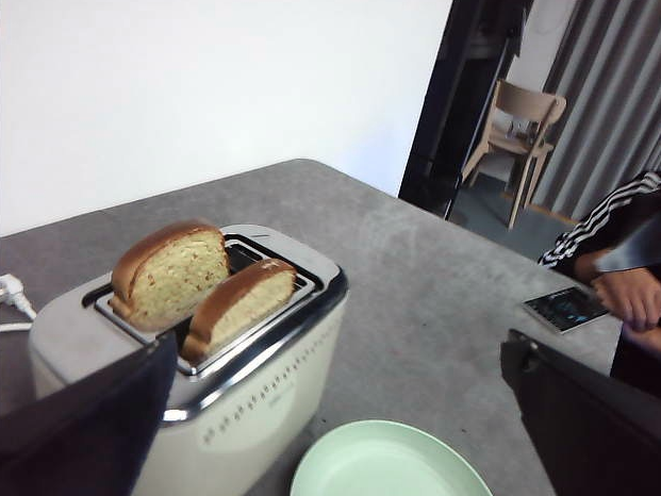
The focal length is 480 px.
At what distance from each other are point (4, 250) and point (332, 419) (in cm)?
51.6

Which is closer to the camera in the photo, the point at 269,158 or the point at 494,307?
the point at 494,307

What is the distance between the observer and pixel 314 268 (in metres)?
0.461

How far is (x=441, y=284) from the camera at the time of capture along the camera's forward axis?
0.823m

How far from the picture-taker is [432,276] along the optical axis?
843mm

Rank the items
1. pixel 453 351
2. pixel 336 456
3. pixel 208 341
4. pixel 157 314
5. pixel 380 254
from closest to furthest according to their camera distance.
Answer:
pixel 208 341
pixel 157 314
pixel 336 456
pixel 453 351
pixel 380 254

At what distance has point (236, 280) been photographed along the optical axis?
34.7 centimetres

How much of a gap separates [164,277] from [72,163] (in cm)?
47.7

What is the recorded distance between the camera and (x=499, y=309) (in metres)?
0.790

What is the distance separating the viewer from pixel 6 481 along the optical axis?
0.240 feet

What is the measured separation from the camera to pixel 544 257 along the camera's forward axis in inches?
43.11

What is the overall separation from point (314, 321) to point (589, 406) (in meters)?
0.319

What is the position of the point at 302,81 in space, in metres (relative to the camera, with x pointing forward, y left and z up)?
(1.095, 0.062, 0.376)

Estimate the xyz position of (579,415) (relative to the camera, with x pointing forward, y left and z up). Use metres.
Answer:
(0.097, -0.051, -0.034)

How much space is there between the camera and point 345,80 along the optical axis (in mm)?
1224

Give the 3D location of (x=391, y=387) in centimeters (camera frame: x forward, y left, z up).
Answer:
(59.8, -7.5, -17.4)

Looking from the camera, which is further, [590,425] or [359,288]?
[359,288]

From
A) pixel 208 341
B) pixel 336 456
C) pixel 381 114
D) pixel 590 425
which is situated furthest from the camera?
pixel 381 114

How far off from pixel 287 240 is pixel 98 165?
1.481ft

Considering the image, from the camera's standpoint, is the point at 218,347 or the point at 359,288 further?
the point at 359,288

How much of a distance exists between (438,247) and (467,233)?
115 millimetres

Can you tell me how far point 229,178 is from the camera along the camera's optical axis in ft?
3.405

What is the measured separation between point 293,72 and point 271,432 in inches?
32.68
